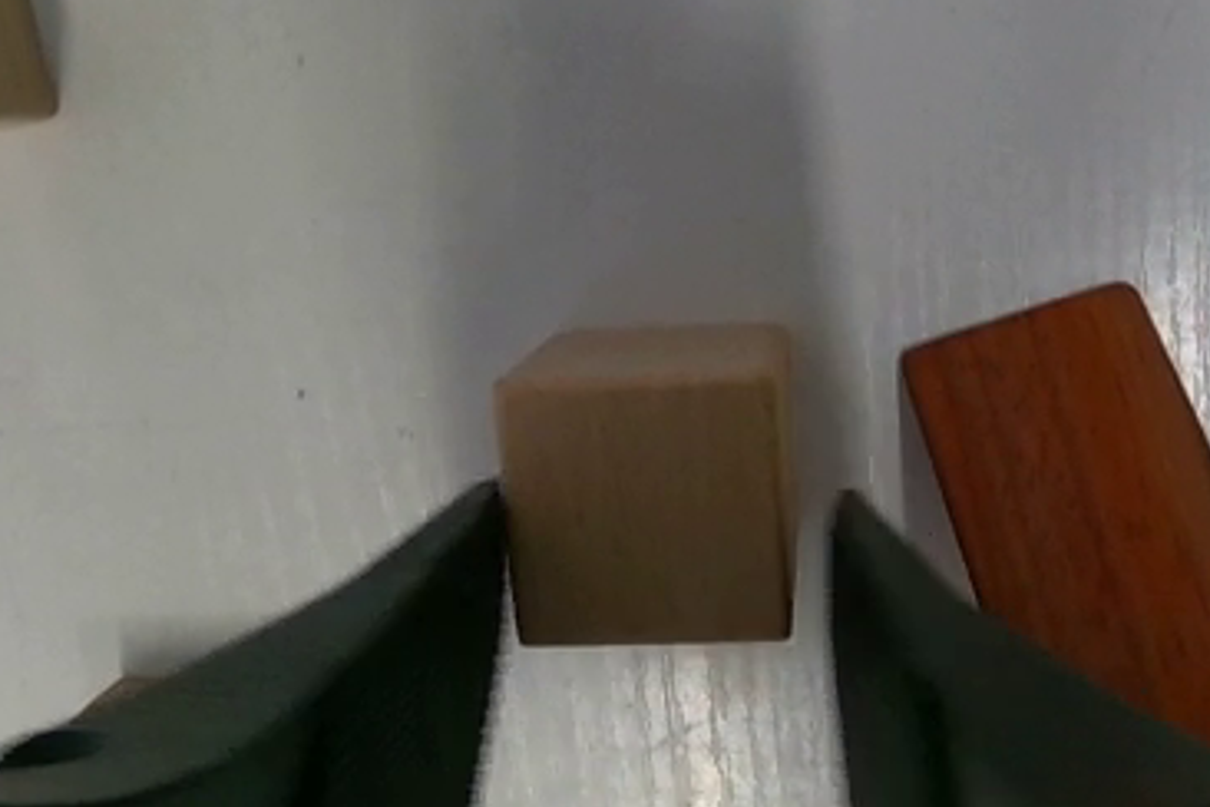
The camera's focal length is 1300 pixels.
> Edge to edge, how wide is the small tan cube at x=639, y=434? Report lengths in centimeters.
3.0 centimeters
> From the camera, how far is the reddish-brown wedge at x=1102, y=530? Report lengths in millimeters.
138 millimeters
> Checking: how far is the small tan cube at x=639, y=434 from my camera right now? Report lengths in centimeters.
13.4 centimeters
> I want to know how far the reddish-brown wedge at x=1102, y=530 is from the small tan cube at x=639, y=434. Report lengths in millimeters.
51 millimeters
